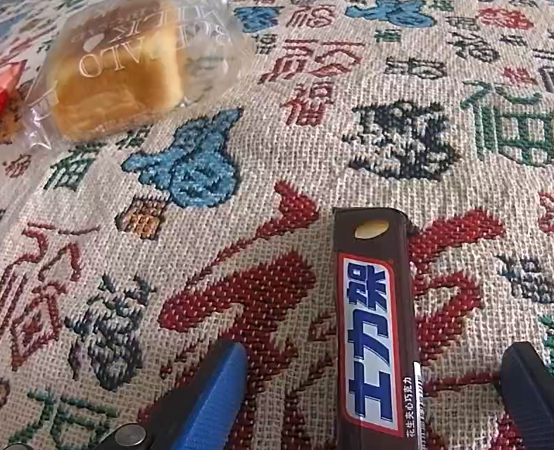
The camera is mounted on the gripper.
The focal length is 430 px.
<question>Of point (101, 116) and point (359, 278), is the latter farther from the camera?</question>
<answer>no</answer>
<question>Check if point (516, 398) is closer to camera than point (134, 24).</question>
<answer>yes</answer>
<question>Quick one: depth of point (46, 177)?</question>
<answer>0.206 m</answer>
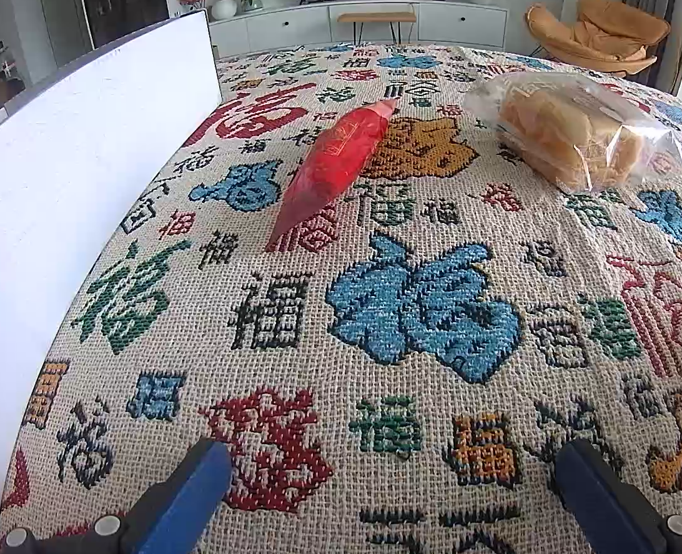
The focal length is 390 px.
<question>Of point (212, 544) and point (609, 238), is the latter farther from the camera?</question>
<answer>yes</answer>
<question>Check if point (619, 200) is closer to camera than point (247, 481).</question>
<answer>no</answer>
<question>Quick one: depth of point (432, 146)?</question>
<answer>0.235 m</answer>
